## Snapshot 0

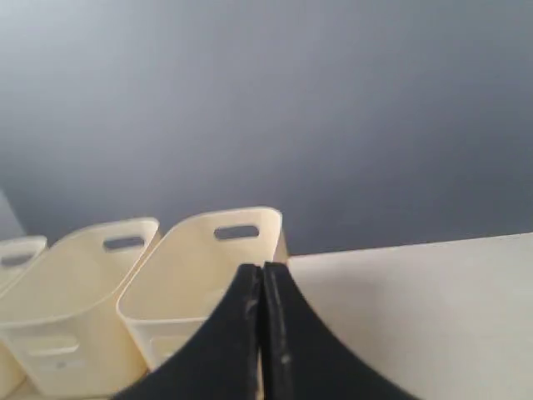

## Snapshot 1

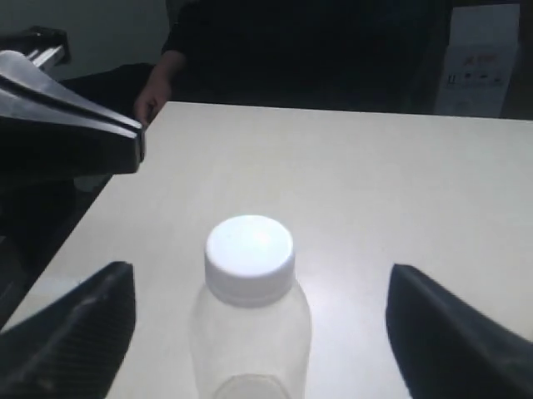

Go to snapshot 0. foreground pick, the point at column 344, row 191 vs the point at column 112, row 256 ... The point at column 112, row 256
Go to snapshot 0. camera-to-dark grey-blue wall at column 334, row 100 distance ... 87.2 cm
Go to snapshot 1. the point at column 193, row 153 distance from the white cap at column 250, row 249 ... 38.0 cm
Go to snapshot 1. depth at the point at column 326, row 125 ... 59.4 cm
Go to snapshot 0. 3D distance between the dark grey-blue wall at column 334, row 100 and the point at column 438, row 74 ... 20.5 cm
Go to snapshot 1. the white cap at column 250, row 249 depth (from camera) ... 17.1 cm
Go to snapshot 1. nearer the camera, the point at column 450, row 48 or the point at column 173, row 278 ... The point at column 173, row 278
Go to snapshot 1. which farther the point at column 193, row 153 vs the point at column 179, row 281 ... The point at column 193, row 153
